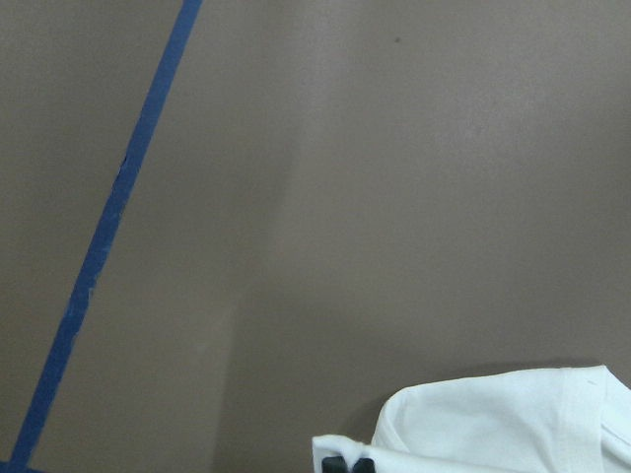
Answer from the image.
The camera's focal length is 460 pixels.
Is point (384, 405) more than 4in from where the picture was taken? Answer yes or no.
Yes.
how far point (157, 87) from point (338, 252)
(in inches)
5.3in.
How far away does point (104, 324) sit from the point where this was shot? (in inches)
9.2in.
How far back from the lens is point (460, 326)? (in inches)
10.2in.
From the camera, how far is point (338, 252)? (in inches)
10.1in.
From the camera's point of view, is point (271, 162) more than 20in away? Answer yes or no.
No.
